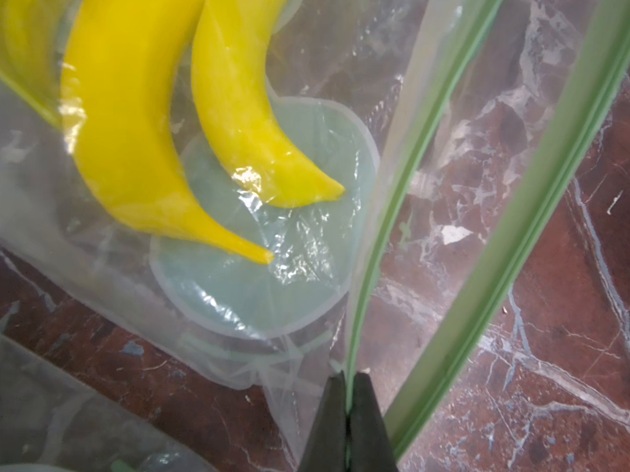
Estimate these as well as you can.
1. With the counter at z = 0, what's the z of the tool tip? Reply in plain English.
The drop is 1.7 inches.
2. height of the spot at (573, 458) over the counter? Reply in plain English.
Its height is 0.0 inches.
